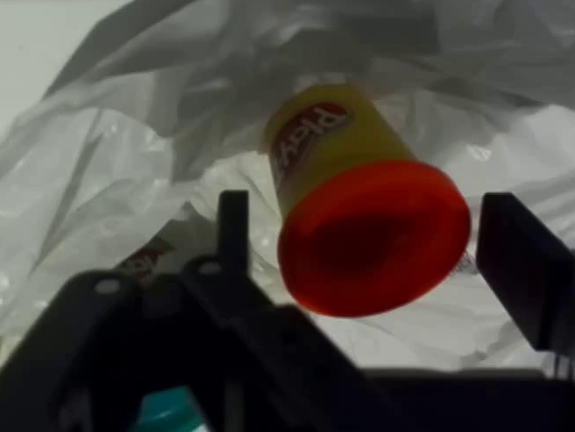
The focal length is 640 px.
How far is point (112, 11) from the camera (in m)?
0.182
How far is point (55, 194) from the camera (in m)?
0.165
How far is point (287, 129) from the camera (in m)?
0.190
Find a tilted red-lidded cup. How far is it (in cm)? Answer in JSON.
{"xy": [373, 241], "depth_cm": 17.2}
